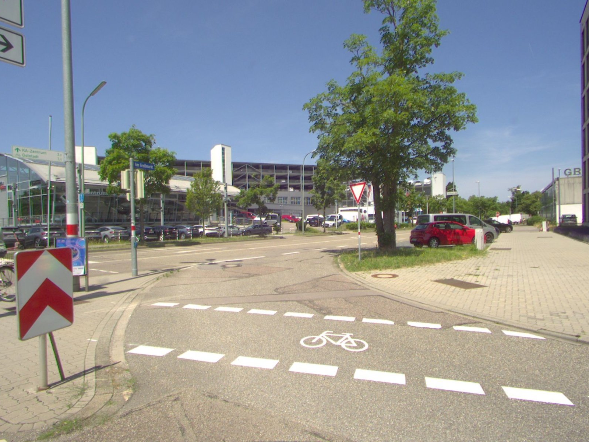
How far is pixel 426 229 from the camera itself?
1951cm

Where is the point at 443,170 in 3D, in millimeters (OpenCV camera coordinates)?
(6804, -2210, 16786)

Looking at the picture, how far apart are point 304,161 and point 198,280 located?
106 feet

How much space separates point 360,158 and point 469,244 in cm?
836

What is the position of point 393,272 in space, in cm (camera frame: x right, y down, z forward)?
(306, 154, 1123)

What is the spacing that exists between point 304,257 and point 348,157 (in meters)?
5.39

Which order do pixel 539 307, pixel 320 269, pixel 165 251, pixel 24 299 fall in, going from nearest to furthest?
pixel 539 307 → pixel 24 299 → pixel 320 269 → pixel 165 251

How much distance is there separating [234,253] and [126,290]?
10.5 m

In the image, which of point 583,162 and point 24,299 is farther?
point 583,162

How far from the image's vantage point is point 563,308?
260 inches

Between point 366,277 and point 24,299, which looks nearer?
point 24,299

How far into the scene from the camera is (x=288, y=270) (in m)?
12.2

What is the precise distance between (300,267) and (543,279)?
7334 mm

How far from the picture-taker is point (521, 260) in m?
13.0

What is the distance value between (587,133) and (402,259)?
131 feet

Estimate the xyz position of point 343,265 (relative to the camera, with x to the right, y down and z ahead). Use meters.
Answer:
(1.79, 1.57, 13.38)

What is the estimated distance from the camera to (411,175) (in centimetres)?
1442

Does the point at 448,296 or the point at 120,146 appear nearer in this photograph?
the point at 448,296

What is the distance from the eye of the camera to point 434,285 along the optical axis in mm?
9052

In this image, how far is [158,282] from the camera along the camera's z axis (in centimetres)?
982

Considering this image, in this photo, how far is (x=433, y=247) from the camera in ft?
59.6

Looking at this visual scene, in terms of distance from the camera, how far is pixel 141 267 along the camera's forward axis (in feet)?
43.8

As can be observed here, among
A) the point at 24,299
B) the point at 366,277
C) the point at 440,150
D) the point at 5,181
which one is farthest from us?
the point at 5,181
